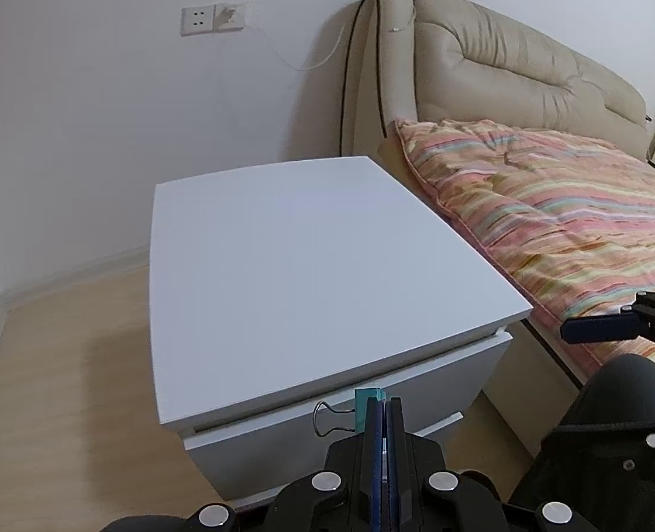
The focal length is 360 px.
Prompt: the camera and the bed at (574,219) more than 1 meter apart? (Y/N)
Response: N

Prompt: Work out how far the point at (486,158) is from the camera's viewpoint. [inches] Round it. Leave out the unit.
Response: 29

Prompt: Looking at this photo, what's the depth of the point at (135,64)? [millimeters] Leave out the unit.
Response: 758

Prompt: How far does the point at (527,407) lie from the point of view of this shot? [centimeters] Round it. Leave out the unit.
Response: 56

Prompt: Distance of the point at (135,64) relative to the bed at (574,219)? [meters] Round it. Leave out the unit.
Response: 1.11

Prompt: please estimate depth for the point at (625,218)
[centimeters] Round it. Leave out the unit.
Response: 67

